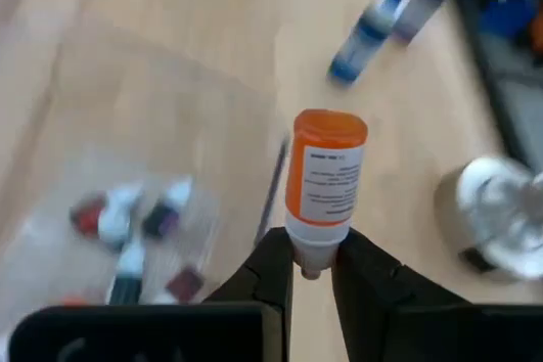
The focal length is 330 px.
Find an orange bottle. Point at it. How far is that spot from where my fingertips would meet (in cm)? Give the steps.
Where the fingertips would meet: pixel (312, 236), depth: about 10.9 cm
Orange bottle: pixel (327, 177), depth: about 7.3 cm
Ahead = object depth - fingertip depth = 7.3 - 10.9 = -3.6 cm
Right of the fingertips: about 0.0 cm
Down from the fingertips: about -1.9 cm
Straight-line distance = sqrt(ahead^2 + right^2 + down^2) = sqrt((-3.6)^2 + 0.0^2 + (-1.9)^2) = 4.1 cm
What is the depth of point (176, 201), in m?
0.24
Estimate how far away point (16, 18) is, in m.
0.27
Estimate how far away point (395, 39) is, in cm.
42.1
